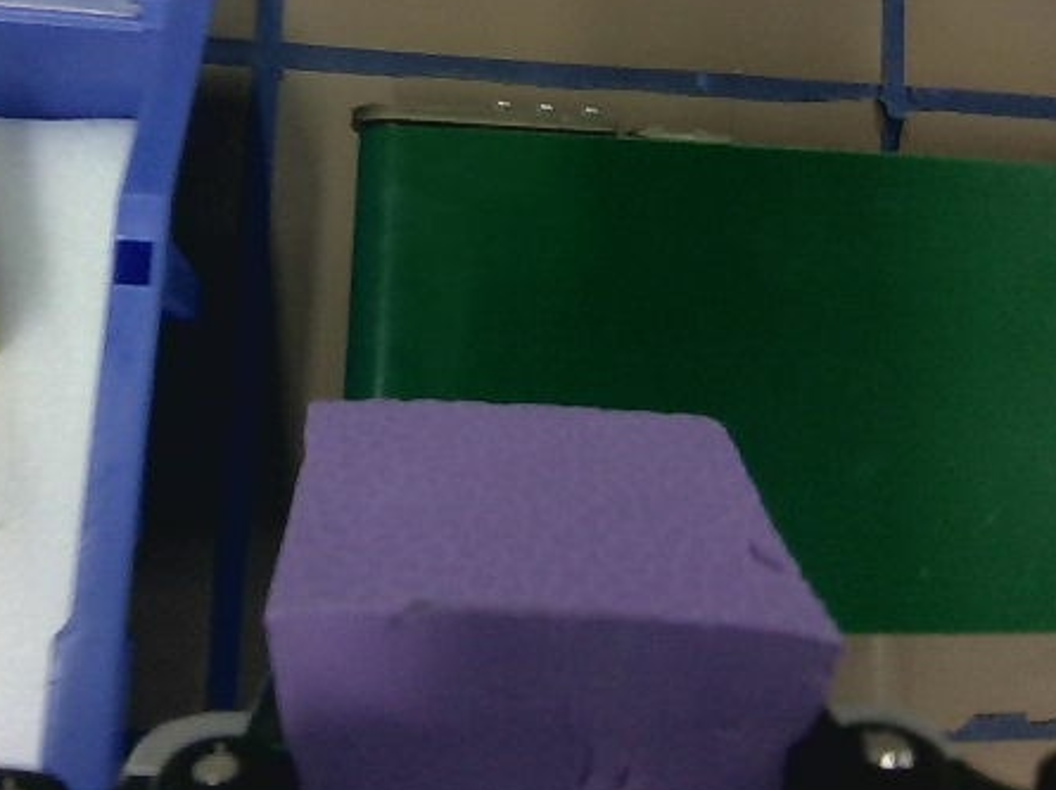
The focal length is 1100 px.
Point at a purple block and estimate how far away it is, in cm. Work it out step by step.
Pixel: (542, 615)
Endpoints: (266, 612), (824, 612)
Span in pixels = 824 - 266 = 558 px
Physical span ~ 6.2 cm
Distance from the camera = focal length * physical span / span in pixels = 1100 * 6.2 / 558 = 12.2 cm
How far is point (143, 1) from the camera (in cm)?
33.2
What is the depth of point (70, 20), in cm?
33.0
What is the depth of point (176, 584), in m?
0.375
